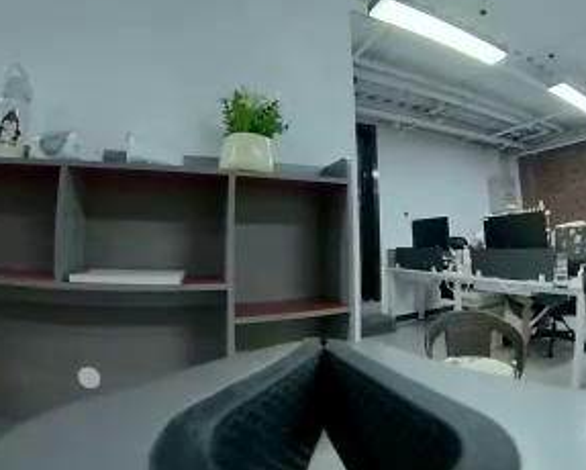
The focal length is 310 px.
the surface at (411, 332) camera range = 339.5cm
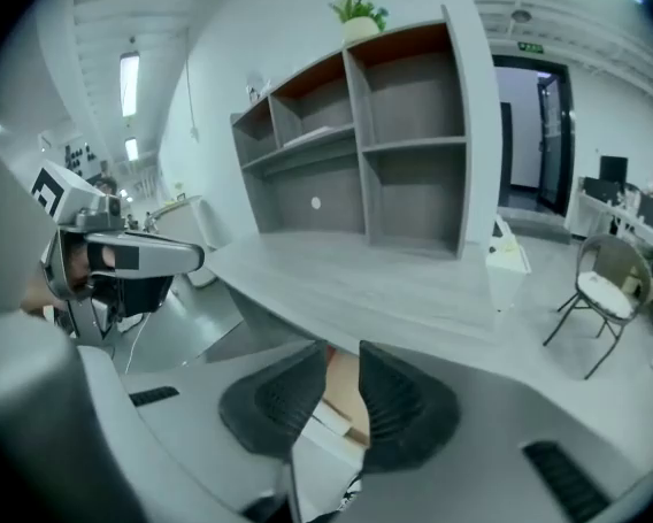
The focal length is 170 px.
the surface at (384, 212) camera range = 50.4cm
